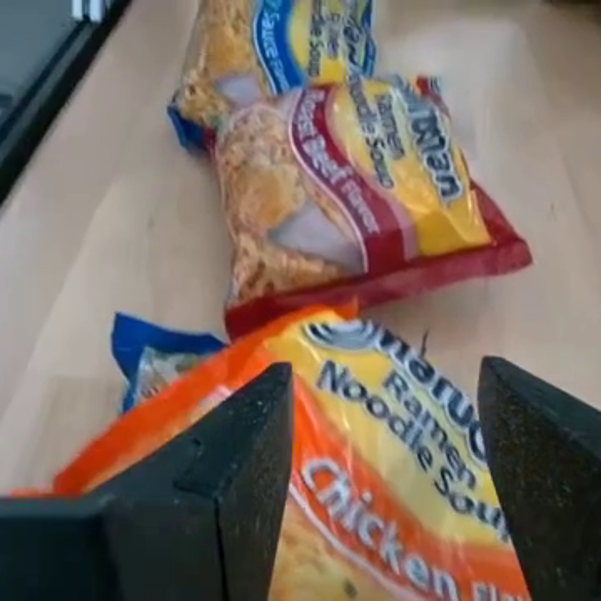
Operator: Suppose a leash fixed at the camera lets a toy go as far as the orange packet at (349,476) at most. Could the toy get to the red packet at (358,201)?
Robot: No.
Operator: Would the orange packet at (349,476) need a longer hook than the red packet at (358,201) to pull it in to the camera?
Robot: No.
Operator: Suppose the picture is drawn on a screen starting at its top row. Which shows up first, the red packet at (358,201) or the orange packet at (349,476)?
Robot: The red packet.
